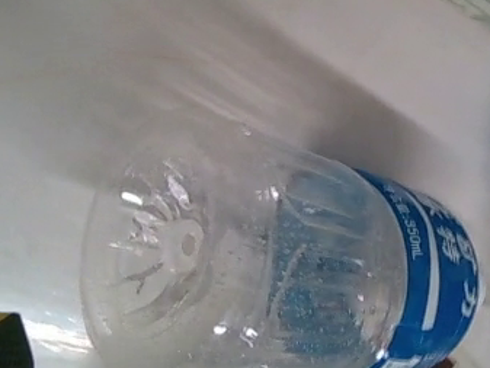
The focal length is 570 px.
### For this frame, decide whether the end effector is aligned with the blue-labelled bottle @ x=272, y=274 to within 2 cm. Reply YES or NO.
NO

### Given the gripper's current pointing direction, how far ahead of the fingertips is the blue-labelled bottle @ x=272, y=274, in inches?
2.1

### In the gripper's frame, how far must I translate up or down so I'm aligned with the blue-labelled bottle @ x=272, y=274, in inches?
down: 1.3

